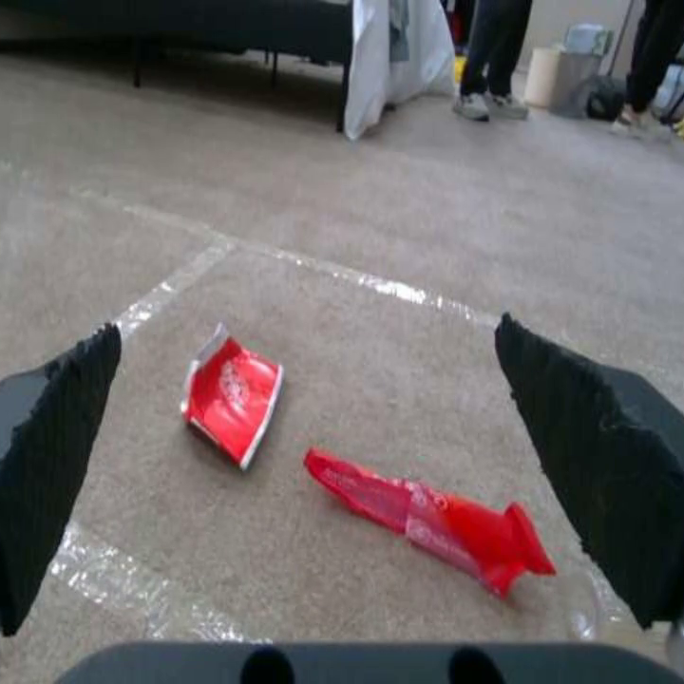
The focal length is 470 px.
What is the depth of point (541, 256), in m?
1.034
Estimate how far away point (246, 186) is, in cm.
120.5
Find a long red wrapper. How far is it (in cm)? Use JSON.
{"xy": [433, 518], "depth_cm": 42.6}
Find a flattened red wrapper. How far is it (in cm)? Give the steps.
Pixel: (234, 401)
Edge pixels: (190, 367), (269, 423)
Span in pixels = √((269 − 190)² + (423 − 367)²) = 97 px
Real span ≈ 10.1 cm
Depth = focal length × real span ÷ span in pixels = 470 × 10.1 ÷ 97 = 48.9 cm
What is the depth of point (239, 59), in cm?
319.9
